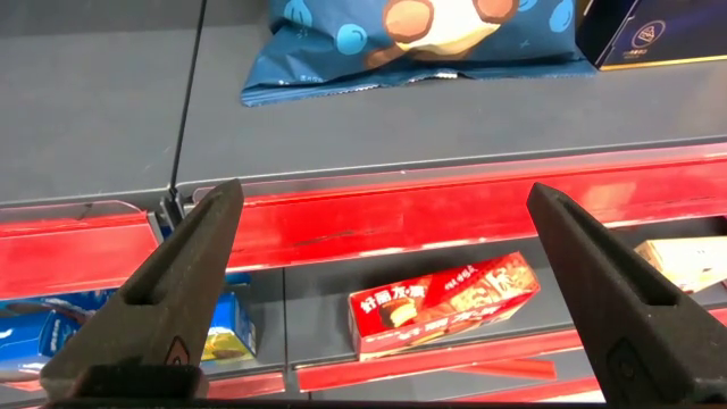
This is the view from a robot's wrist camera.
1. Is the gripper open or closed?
The gripper is open.
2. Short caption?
Gripper over store shelves
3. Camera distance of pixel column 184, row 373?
6.0 centimetres.
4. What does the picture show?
A dark two-fingered gripper reaches toward grey shelves with red edge strips, holding a few packaged goods.
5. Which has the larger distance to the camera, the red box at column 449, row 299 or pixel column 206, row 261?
The red box at column 449, row 299.
